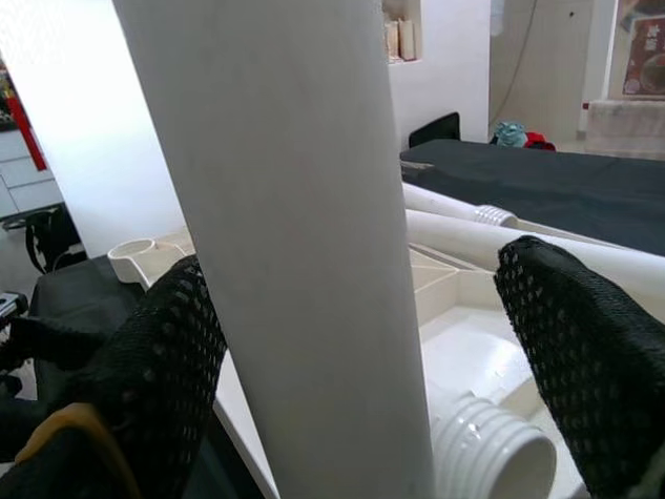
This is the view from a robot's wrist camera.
How far back from the lens is the surface at column 166, row 394?
(A) 498mm
(B) 128mm
(C) 252mm
(D) 65mm
-> (D) 65mm
Give me the depth of the surface at column 410, row 476.
(A) 126mm
(B) 78mm
-> (B) 78mm
Given the surface at column 134, row 358 and the surface at column 500, row 442, return the one closer to the camera.
(A) the surface at column 500, row 442
(B) the surface at column 134, row 358
-> (B) the surface at column 134, row 358
More than 63mm between the camera and the surface at column 540, row 319?
(A) No
(B) Yes
-> (B) Yes
Could you estimate how far the surface at column 629, row 323 is from the camera?
(A) 135mm
(B) 62mm
(C) 92mm
-> (B) 62mm
Determine the distance from the surface at column 134, row 358 to the surface at column 500, row 442.
(A) 140mm
(B) 65mm
-> (A) 140mm
What's the distance from my viewpoint to the surface at column 438, row 304?
(A) 550mm
(B) 343mm
-> (B) 343mm
